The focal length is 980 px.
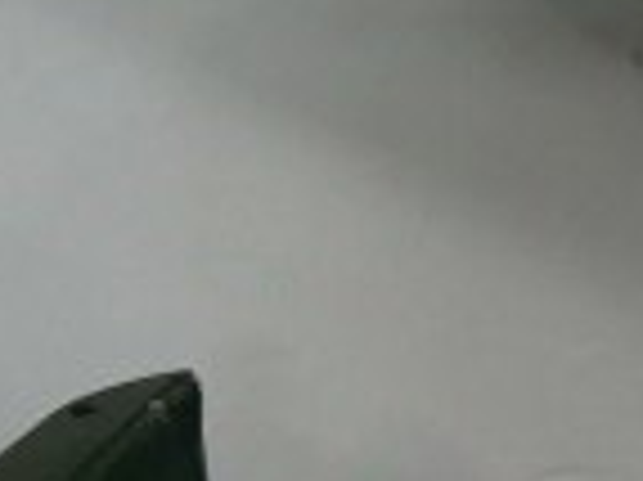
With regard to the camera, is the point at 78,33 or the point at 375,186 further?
the point at 78,33

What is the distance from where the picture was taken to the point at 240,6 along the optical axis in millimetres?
154

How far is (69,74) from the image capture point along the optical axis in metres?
0.154

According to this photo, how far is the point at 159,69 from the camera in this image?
0.151 metres

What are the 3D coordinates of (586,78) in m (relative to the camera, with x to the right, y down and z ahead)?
(0.037, -0.023, 0.134)

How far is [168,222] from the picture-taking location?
13.6 cm

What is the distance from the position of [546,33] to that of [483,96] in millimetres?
14

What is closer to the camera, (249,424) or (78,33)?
(249,424)

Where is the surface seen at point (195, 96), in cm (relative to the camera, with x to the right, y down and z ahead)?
(-1.6, -1.9, 14.7)

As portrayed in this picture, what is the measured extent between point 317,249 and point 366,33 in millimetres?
36

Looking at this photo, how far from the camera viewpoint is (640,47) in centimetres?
13.5

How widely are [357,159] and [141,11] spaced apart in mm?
44

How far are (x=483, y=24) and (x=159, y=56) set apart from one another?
0.152ft

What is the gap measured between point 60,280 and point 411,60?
55mm

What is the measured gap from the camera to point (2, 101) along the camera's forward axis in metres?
0.153

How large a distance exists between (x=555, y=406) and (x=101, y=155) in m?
0.072

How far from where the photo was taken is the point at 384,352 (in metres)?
0.119

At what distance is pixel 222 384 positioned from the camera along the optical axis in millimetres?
121

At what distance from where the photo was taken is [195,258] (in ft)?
0.432

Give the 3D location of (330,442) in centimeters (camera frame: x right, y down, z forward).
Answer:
(0.1, 2.3, 11.4)

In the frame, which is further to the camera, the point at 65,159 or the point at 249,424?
the point at 65,159
